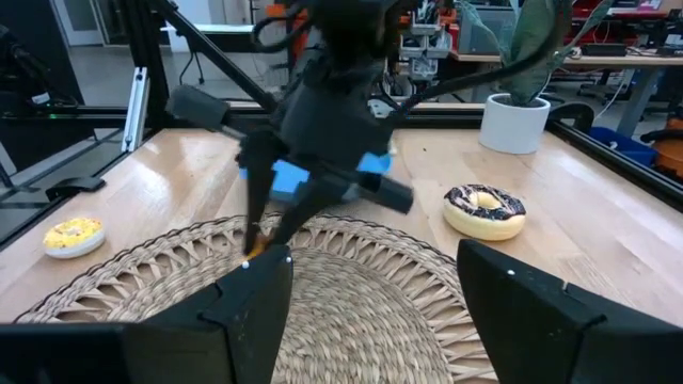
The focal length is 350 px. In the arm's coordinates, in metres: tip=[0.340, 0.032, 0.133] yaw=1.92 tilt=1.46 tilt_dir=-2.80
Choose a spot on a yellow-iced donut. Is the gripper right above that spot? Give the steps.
Yellow-iced donut: pixel (75, 236)
Going straight down, the gripper lands: below the image
Gap right in the image ≈ -0.261 m
Gap up in the image ≈ 0.179 m
Image right, in the arm's axes = (cos(yaw), sin(yaw)) = (cos(1.92), sin(1.92)) = (-0.342, 0.940)
Image up, in the arm's axes = (-sin(yaw), cos(yaw)) = (-0.940, -0.342)
Move = gap right * image right + gap up * image up = -0.261 * (-0.342, 0.940) + 0.179 * (-0.940, -0.342) = (-0.079, -0.307) m
Target = tip + move = (0.340, 0.032) + (-0.079, -0.307) = (0.261, -0.275) m
Length of the move = sqrt((-0.079)^2 + (-0.307)^2) = 0.317 m
Lined up (within 0.02 m)? 0.317 >= 0.02, so no
